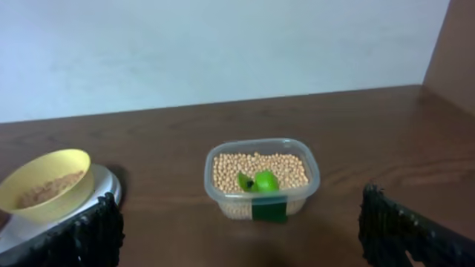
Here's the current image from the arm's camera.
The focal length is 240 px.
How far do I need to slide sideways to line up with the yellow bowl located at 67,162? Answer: left: 28.0 cm
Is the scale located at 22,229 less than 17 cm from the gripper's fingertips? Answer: no
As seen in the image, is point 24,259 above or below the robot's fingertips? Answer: below
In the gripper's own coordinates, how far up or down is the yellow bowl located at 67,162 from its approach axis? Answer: down: 13.8 cm
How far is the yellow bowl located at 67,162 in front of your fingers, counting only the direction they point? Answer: 26.4 cm
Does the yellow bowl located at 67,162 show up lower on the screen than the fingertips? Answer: no
